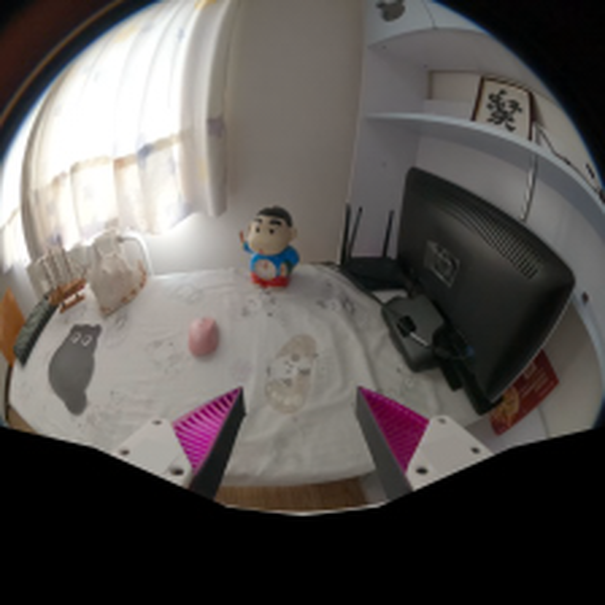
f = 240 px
Q: Say the depth of the large black flat monitor at (x=492, y=271). (in millimetres) Digits only.
A: 290
Q: How far from the camera would you say the plain pale wall at (x=293, y=109) is? (in millimetres) Digits only.
A: 634
Q: distance from camera to the surface at (x=130, y=176)? (in millimetres) Digits only.
A: 556
Q: Under 300 mm from the camera, the surface at (x=376, y=168)? (Y/N)
A: N.
